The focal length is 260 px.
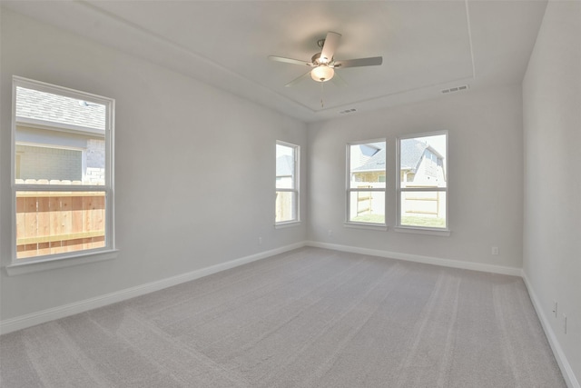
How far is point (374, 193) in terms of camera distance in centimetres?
531

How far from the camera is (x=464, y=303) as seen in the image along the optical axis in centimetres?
299

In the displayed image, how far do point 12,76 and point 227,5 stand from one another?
2035 mm

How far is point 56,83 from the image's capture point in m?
2.63

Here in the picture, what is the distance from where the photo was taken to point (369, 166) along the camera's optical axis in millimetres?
5395

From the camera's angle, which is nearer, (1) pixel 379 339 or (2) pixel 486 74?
(1) pixel 379 339

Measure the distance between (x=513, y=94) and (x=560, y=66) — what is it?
7.91ft

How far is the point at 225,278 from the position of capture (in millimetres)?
3857

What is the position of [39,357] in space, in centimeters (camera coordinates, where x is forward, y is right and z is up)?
(202, -192, -125)

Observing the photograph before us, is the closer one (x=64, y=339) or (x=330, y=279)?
(x=64, y=339)

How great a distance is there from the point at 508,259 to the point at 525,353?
2.43 metres

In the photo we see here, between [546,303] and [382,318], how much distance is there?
1482mm

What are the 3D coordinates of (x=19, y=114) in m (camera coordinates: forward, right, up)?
(2.44, -2.50, 0.73)

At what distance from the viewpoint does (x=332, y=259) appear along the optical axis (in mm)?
4910

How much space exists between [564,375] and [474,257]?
2.70 meters

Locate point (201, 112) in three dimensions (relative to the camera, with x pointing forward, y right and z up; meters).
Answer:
(3.95, -1.32, 1.22)

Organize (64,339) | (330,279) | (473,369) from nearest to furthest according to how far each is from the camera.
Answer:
(473,369) → (64,339) → (330,279)

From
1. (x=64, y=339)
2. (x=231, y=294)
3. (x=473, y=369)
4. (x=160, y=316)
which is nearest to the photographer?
(x=473, y=369)

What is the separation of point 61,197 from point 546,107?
15.9 feet

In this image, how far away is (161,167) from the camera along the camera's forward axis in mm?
3461

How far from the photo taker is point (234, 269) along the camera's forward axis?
4.30m

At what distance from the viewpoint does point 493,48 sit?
117 inches
